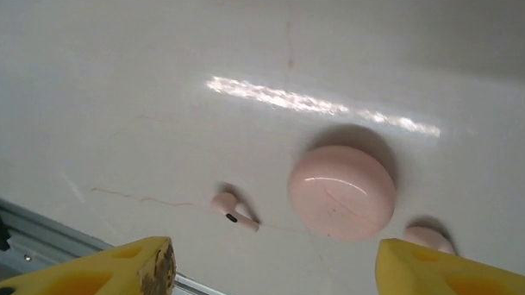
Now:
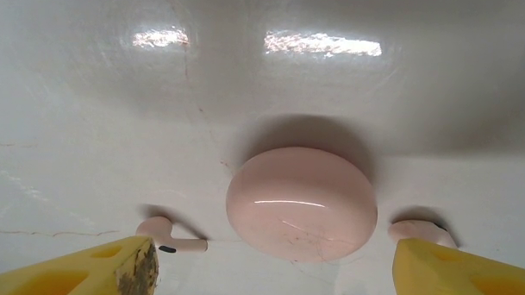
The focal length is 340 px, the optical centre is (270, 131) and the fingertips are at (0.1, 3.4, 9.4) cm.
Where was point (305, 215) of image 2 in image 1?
[344, 190]
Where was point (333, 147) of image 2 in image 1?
[372, 155]
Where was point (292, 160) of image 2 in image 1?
[342, 151]
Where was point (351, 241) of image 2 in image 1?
[373, 220]
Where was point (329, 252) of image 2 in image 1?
[355, 228]
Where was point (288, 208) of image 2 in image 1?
[333, 183]
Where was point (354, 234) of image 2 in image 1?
[376, 214]
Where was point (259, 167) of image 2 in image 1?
[318, 155]
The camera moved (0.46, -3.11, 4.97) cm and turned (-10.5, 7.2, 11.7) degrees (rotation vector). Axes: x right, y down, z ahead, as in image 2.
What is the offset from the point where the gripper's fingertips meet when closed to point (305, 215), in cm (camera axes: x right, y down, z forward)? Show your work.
Same point in image 1: (344, 190)
Lens distortion: small
Corrected for the turn = (344, 190) rotated by (10.5, -7.2, -11.7) degrees = (304, 116)
Disparity in y = 116 − 215 = -99 px
Pixels from centre = 116 − 131 = -15 px
Depth = (focal length × move down − pixels from centre × move ahead) / disparity = (340 × (-3.11) − (-15) × 4.97) / (-99) = (-1057.4 − (-74.55)) / (-99) = -982.85 / (-99) = 9.9 cm
Right of the camera = (x − centre x) × depth / focal length = (305 − 270) × 9.9 / 340 = 1.0 cm
Down from the camera = (y − centre y) × depth / focal length = (215 − 131) × 9.9 / 340 = 2.4 cm
Offset = (right, down, depth) − fingertips = (1.0, 2.4, 9.9) − (0.1, 3.4, 9.4) = (0.9, -1.0, 0.5) cm
Between the fingers? maybe
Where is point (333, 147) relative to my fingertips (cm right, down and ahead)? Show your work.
Same point in image 1: (372, 155)
Lens distortion: small
Corrected for the turn = (372, 155) rotated by (10.5, -7.2, -11.7) degrees = (324, 77)
Disparity in y = 77 − 147 = -70 px
Pixels from centre = 77 − 131 = -54 px
Depth = (focal length × move down − pixels from centre × move ahead) / disparity = (340 × (-3.11) − (-54) × 4.97) / (-70) = (-1057.4 − (-268.38)) / (-70) = -789.02 / (-70) = 11.3 cm
Right of the camera = (x − centre x) × depth / focal length = (333 − 270) × 11.3 / 340 = 2.1 cm
Down from the camera = (y − centre y) × depth / focal length = (147 − 131) × 11.3 / 340 = 0.5 cm
Offset = (right, down, depth) − fingertips = (2.1, 0.5, 11.3) − (0.1, 3.4, 9.4) = (2.0, -2.9, 1.9) cm
Between the fingers? no
